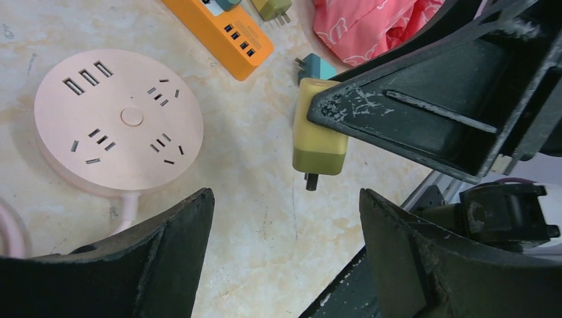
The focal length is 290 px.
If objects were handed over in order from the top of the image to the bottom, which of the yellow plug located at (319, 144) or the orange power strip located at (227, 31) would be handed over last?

The yellow plug.

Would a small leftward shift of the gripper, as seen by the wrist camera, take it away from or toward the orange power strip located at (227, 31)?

Toward.

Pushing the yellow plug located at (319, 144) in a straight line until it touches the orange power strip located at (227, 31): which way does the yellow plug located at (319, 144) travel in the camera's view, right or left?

Left.

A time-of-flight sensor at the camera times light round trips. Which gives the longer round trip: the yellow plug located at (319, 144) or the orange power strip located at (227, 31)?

The orange power strip.

